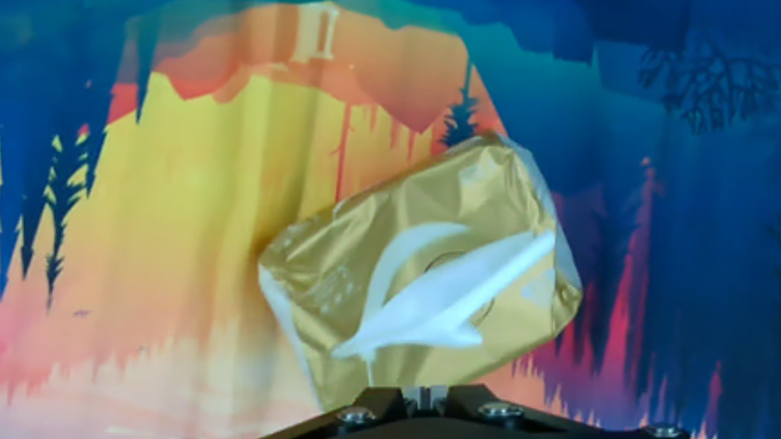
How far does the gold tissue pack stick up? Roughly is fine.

3 inches.

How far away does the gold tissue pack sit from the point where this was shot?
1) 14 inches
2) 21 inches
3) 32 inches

1

